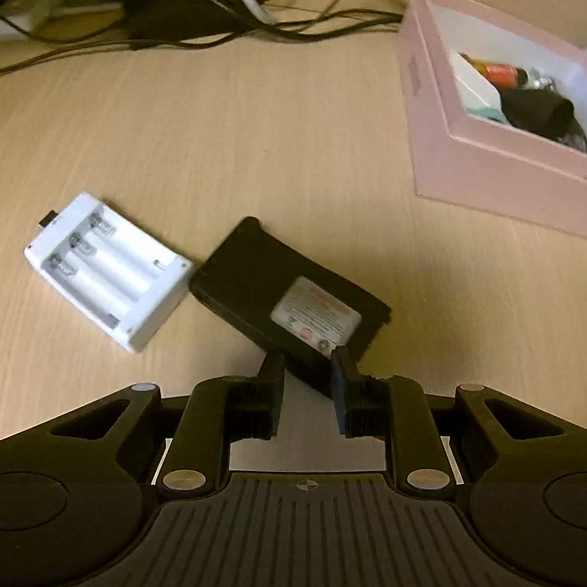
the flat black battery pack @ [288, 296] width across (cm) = 4.8
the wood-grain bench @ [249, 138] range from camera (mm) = 254
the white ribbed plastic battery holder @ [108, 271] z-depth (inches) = 7.2
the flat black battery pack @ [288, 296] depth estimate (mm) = 190
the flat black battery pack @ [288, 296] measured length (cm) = 8.4
